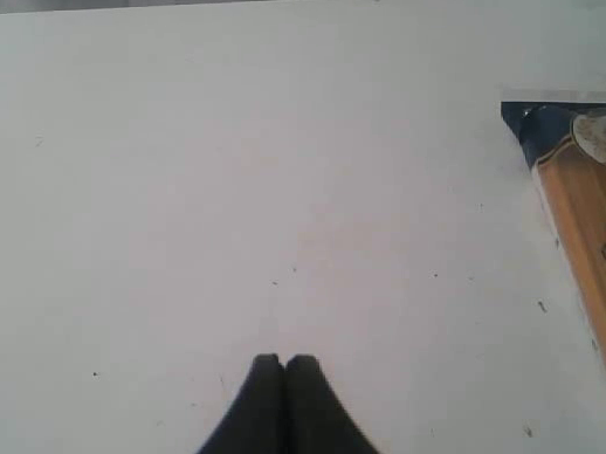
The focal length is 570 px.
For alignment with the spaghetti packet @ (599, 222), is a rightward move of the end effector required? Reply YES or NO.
YES

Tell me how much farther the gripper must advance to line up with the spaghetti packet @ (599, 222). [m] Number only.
0.194

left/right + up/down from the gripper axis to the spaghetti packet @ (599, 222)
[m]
0.171 right and 0.027 down

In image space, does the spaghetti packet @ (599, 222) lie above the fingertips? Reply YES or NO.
YES

